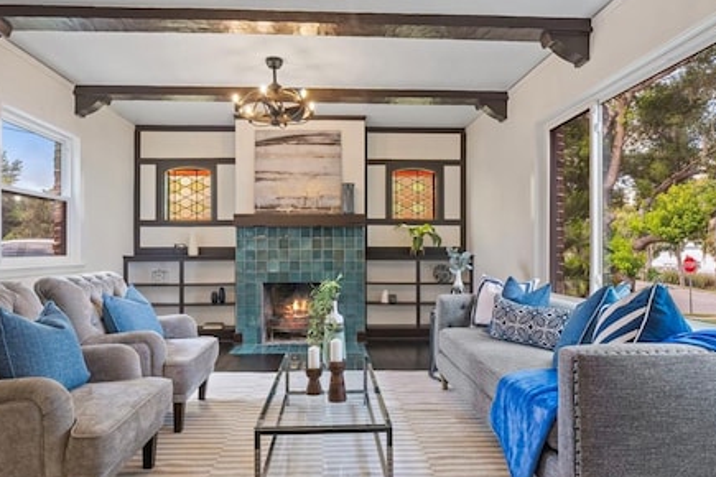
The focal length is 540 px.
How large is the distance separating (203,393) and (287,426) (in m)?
1.90

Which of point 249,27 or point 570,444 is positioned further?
point 249,27

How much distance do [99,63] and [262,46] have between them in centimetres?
153

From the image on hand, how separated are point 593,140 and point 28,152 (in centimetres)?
457

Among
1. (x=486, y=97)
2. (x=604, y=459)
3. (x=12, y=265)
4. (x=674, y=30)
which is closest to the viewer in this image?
(x=604, y=459)

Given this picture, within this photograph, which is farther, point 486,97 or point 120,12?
point 486,97

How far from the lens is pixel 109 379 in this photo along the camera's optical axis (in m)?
2.68

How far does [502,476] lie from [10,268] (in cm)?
379

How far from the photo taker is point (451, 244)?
7077 mm

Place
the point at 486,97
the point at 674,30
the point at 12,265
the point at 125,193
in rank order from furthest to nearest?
1. the point at 125,193
2. the point at 486,97
3. the point at 12,265
4. the point at 674,30

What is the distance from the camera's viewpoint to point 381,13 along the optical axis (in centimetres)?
365

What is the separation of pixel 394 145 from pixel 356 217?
1.26 m

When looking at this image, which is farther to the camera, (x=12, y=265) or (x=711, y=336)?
(x=12, y=265)

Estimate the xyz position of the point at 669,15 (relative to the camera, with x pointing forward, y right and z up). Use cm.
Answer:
(297, 167, 120)

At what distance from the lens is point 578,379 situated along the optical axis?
188 centimetres

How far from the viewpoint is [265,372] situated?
4.81 m

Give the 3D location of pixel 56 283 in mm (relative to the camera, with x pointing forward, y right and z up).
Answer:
(3143, -1780, -268)

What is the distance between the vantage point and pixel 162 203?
6886mm

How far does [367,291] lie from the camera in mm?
6961

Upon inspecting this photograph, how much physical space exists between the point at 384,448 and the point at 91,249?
13.4 ft

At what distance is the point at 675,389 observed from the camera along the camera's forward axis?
1889 mm

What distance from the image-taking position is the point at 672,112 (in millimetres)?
3224

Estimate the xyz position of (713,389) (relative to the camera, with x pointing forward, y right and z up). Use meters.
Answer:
(1.90, 1.24, -0.53)
